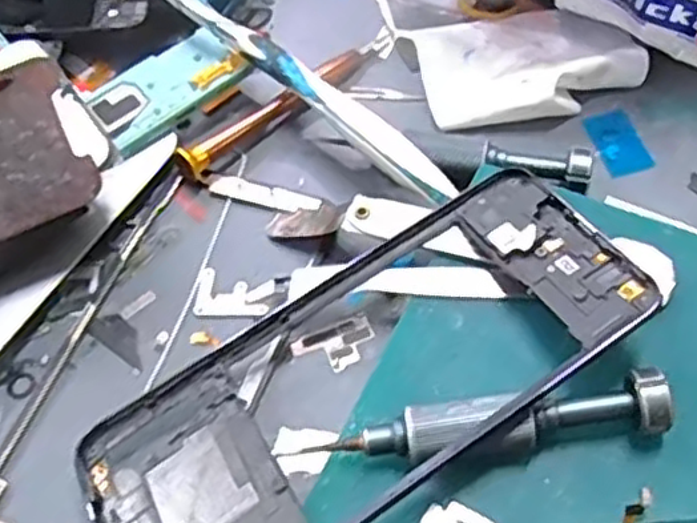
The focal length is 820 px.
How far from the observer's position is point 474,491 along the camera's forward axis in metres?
0.23

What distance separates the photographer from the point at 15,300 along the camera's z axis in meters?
0.28

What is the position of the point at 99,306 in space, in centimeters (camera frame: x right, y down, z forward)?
(-8.3, 1.4, 28.9)

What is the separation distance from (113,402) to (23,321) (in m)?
0.04

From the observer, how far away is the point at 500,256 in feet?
0.83

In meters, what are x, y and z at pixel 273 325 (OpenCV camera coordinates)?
(-0.023, 0.020, 0.264)

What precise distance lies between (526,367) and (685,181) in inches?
4.29

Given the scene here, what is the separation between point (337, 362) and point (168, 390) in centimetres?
5.2

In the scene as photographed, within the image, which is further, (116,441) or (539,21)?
(539,21)

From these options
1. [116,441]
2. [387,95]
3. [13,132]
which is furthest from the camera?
[387,95]

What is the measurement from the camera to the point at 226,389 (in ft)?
0.84

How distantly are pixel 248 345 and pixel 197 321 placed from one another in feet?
0.10

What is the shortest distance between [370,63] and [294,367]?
0.451ft

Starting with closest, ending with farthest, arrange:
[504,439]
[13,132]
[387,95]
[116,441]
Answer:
[504,439], [116,441], [13,132], [387,95]

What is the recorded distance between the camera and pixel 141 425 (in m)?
0.26

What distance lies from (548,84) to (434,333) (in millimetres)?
115

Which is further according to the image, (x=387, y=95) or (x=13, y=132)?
(x=387, y=95)

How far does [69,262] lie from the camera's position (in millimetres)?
292

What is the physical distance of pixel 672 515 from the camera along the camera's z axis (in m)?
0.22

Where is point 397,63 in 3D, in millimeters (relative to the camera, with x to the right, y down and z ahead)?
(21, -84, 340)

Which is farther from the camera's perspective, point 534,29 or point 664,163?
point 534,29

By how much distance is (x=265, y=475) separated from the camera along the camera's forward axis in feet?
0.76

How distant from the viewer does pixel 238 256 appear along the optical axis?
0.30m
